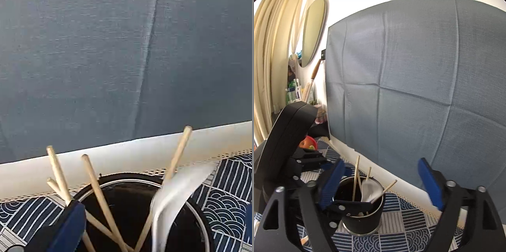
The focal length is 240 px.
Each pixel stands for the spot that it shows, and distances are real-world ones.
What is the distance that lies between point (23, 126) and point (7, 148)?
2.03 inches

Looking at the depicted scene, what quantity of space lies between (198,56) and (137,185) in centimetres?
21.6

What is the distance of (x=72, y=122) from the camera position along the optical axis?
338 millimetres

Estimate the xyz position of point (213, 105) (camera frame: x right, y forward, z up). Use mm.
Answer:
(151, 401, 36)

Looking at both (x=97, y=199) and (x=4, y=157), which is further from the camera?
(x=4, y=157)

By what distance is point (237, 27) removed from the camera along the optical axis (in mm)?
292

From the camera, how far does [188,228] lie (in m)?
0.165

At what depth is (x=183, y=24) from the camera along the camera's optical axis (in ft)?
0.895

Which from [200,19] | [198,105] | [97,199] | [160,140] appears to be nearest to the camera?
[97,199]

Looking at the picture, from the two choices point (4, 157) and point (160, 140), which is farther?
point (160, 140)

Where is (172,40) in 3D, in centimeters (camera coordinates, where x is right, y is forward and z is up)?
(5.5, 28.6, 10.8)

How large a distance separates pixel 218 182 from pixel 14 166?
33.3 cm

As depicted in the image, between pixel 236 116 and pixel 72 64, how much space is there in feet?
1.095

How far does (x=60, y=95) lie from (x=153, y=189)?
182 mm

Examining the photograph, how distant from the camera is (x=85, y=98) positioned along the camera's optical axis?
0.313m

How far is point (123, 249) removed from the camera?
181 mm

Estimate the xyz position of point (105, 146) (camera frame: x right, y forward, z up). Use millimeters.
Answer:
(-33, 396, -34)

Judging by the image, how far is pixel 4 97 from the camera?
27.4cm

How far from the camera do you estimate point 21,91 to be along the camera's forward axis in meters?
0.276

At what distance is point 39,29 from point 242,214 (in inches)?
14.85

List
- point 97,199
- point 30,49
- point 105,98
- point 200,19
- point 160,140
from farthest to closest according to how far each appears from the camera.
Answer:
point 160,140, point 105,98, point 200,19, point 30,49, point 97,199

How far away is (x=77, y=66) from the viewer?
0.277m

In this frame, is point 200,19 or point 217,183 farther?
point 217,183
